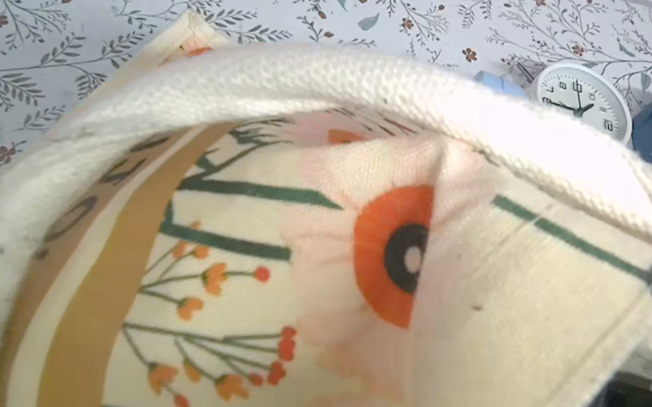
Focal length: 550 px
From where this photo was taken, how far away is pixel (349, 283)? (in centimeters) 13.9 centimeters
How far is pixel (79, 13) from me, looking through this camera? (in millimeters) 471 millimeters
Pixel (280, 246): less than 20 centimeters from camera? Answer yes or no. yes
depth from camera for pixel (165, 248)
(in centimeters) 15.7 centimeters
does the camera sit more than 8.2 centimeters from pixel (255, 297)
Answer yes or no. yes
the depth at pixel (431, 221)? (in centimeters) 13.2 centimeters
